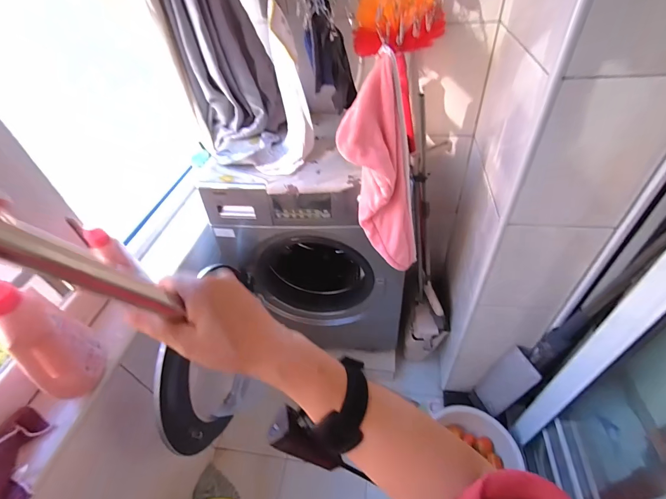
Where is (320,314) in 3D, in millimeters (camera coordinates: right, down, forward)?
(-47, 242, 1241)

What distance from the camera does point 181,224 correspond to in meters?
1.20

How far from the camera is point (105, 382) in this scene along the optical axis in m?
0.75

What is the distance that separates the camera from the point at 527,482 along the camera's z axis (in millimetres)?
241

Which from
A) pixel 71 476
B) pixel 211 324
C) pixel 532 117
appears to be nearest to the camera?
pixel 211 324

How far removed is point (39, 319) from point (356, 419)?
67.6 centimetres

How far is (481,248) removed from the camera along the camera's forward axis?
895 mm

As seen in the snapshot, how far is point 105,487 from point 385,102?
1.09 m

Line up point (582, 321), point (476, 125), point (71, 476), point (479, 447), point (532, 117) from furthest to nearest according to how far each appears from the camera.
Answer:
point (479, 447)
point (476, 125)
point (582, 321)
point (71, 476)
point (532, 117)

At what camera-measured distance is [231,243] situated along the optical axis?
104.3 centimetres

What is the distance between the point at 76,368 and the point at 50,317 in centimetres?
12.0

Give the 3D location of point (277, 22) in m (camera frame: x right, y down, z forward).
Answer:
(-0.124, -0.505, 0.739)

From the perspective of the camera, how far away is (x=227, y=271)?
3.320 feet

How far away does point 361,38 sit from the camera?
32.87 inches

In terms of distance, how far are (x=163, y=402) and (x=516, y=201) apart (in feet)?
2.83

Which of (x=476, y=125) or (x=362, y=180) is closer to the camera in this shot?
(x=362, y=180)

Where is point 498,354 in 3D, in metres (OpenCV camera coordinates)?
(0.551, 0.349, 1.102)

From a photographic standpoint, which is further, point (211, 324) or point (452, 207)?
point (452, 207)

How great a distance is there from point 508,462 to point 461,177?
94.4 centimetres

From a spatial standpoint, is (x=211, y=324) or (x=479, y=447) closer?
(x=211, y=324)

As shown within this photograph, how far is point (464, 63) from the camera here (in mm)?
896

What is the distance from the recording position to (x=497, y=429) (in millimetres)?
1107

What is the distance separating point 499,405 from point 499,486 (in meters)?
1.07
